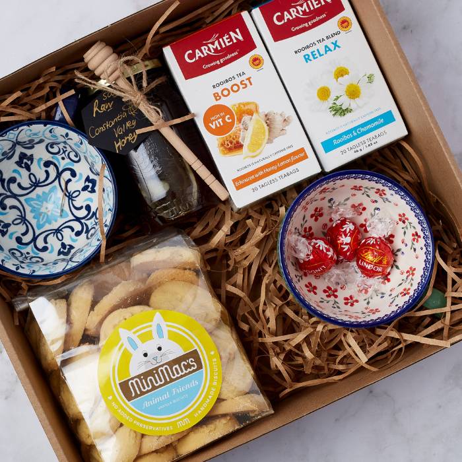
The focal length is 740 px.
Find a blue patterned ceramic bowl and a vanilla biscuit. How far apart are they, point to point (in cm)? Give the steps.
Blue patterned ceramic bowl: pixel (400, 241), depth ≈ 54.1 cm
Vanilla biscuit: pixel (187, 301), depth ≈ 51.6 cm
Offset across the image ≈ 16.1 cm
Depth offset = 54.1 − 51.6 = 2.5 cm
Straight-line distance = √(offset across the image² + depth offset²) = √(16.1² + 2.5²) = 16.3 cm
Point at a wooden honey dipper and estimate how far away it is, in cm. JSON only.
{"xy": [112, 74], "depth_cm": 50.6}
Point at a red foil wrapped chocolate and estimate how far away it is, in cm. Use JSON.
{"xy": [344, 238], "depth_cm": 52.9}
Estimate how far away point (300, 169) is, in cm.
52.5
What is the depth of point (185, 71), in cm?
51.9
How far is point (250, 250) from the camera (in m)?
0.55
